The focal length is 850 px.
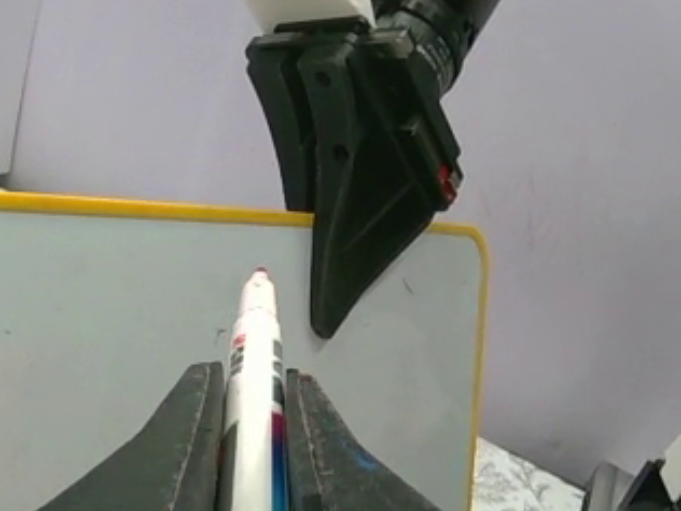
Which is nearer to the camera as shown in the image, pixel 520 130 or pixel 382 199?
pixel 382 199

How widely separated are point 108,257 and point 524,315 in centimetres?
60.3

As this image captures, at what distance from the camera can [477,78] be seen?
79.8 centimetres

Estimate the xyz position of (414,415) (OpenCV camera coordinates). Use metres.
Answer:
(0.038, 0.083, 0.445)

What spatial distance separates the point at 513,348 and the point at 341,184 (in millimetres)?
521

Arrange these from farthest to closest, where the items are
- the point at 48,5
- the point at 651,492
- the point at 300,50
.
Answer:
the point at 48,5
the point at 651,492
the point at 300,50

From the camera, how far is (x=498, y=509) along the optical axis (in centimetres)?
70.5

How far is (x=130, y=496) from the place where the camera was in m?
0.085

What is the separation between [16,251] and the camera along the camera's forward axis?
26.0 cm

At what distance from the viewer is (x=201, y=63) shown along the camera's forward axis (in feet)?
2.911

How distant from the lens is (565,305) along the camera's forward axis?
2.674 ft

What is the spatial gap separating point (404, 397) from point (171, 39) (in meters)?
0.588

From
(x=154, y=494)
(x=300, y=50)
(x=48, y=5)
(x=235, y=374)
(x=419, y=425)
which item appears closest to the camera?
(x=154, y=494)

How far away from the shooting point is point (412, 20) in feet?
1.275

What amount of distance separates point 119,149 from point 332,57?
654 mm

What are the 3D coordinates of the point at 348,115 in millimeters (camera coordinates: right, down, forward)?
(3, -57, 351)

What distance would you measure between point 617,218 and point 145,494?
0.748 metres

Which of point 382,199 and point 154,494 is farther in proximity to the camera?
point 382,199

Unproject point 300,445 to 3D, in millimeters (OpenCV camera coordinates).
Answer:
(-5, 23, 103)

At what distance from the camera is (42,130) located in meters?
0.979

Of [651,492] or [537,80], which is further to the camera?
[537,80]

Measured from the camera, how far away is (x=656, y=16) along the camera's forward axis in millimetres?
737

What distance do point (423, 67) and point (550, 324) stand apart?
509 millimetres
